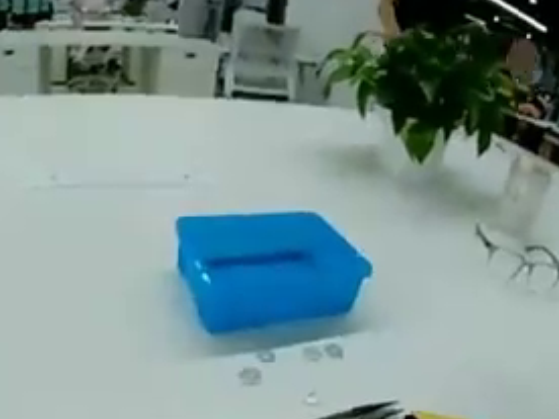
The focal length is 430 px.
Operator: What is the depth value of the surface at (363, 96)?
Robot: Approx. 82.8 centimetres
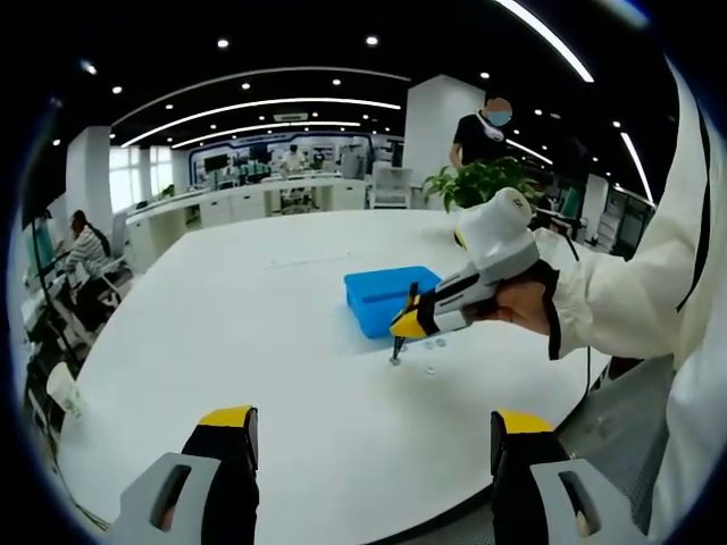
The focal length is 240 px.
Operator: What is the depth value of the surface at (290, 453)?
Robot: Approx. 19.4 centimetres
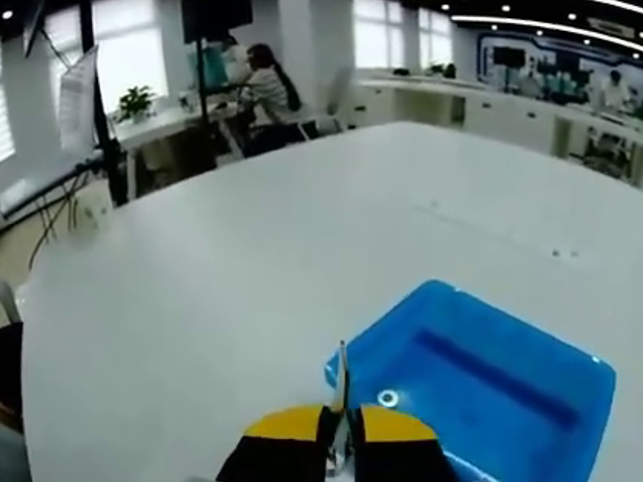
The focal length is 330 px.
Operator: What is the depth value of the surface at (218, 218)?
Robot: Approx. 48.8 centimetres
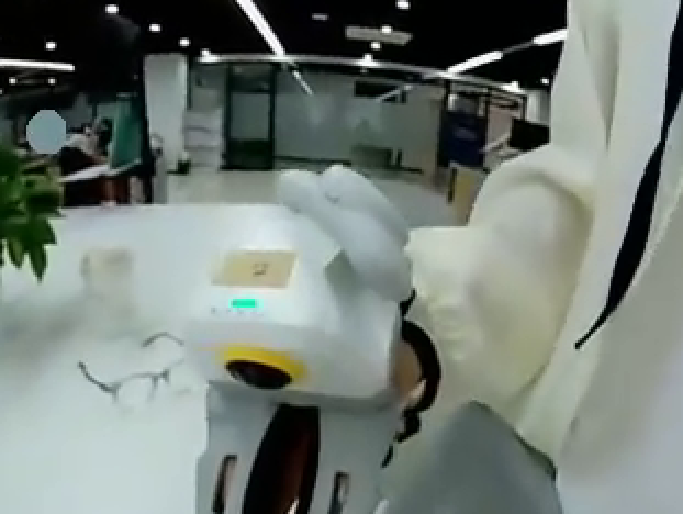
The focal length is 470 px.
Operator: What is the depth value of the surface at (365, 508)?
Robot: Approx. 15.6 centimetres
